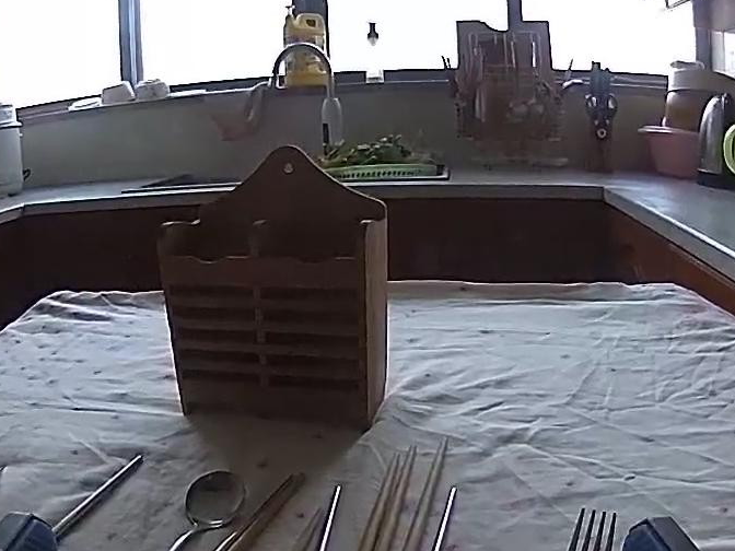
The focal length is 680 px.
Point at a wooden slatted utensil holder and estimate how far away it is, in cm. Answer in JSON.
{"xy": [277, 285], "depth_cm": 43.6}
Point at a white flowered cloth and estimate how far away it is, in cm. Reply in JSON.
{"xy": [636, 403], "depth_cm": 45.6}
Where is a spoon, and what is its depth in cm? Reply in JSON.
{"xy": [216, 497], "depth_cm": 36.4}
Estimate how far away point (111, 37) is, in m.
2.186
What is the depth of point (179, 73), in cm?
220.7
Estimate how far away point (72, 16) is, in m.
2.181
